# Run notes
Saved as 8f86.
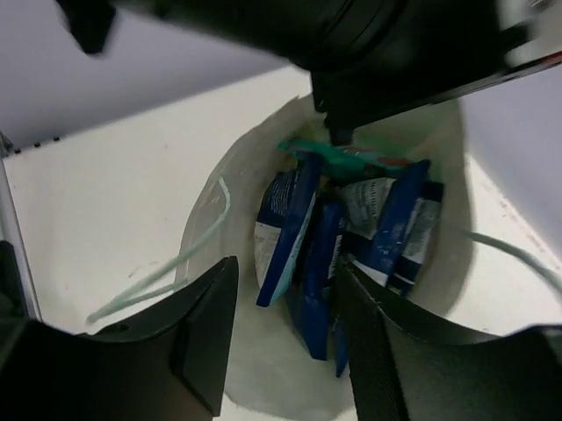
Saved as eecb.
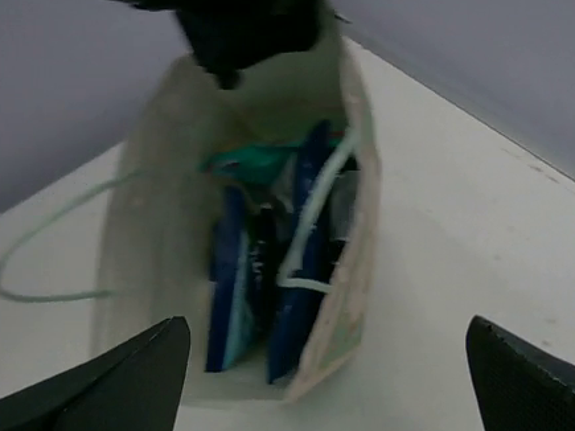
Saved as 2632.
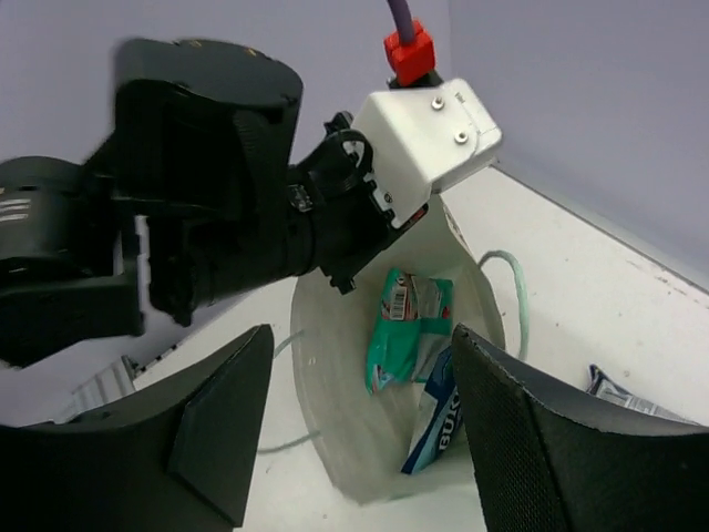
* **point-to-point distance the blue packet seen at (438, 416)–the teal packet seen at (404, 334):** 9.5 cm
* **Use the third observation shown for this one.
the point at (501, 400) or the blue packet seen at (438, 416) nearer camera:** The point at (501, 400)
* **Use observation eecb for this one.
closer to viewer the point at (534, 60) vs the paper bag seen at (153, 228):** The paper bag seen at (153, 228)
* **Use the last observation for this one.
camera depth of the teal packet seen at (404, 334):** 45.9 cm
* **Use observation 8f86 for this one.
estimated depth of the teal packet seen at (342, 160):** 28.9 cm
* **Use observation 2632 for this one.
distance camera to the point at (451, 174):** 20.7 cm
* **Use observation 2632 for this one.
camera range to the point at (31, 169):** 18.1 cm
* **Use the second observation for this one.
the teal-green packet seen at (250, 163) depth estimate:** 40.7 cm
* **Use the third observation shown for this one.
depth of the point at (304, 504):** 52.9 cm
